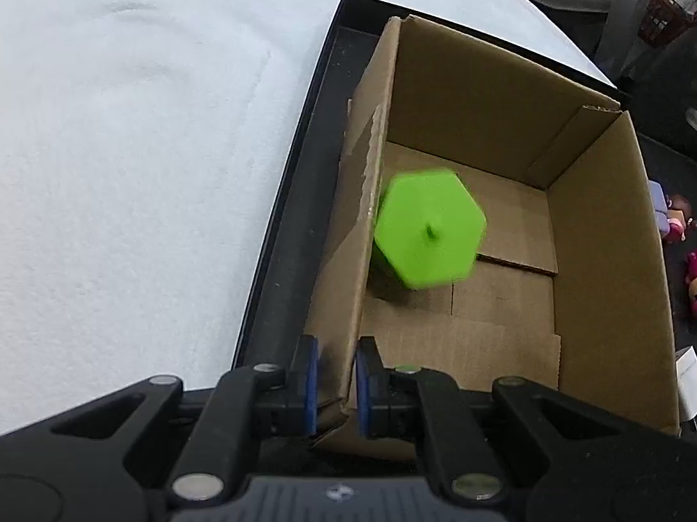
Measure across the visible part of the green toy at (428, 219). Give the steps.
Real size ≈ 5.6 cm
Endpoints: (424, 171), (435, 285)
Apparent size = √((435 - 424)² + (285 - 171)²) = 115 px
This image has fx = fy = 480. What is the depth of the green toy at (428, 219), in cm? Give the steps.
Depth = focal length × real size / apparent size = 480 × 5.6 / 115 = 23.4 cm
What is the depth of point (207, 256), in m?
0.252
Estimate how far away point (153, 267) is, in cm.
24.2
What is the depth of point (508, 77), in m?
0.239
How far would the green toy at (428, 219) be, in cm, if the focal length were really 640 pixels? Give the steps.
Depth = focal length × real size / apparent size = 640 × 5.6 / 115 = 31.2 cm
